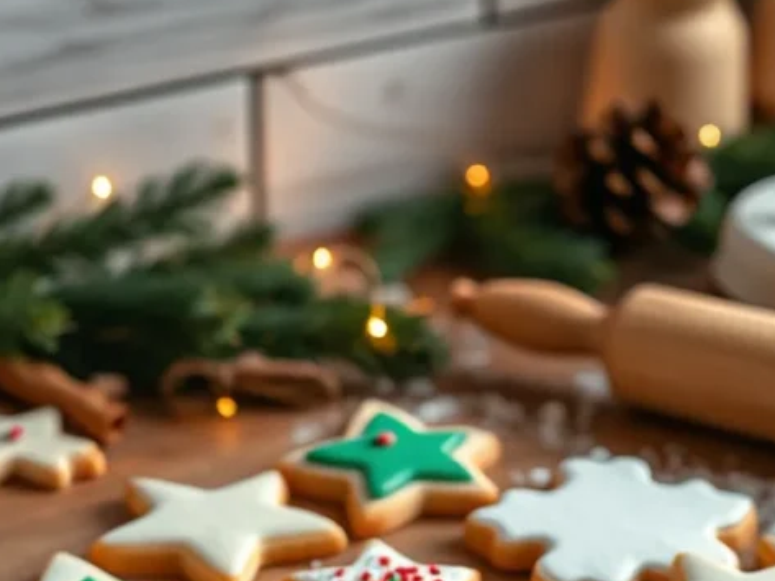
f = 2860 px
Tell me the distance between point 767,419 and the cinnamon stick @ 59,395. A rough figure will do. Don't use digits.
Twenty-four centimetres
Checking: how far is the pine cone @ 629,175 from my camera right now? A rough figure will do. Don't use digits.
One hundred seven centimetres
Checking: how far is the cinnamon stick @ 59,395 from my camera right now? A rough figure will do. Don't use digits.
Ninety-six centimetres
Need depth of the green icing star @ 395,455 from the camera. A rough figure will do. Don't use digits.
Ninety-three centimetres
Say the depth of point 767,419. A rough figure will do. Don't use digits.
Ninety-four centimetres
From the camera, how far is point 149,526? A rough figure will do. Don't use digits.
Eighty-nine centimetres
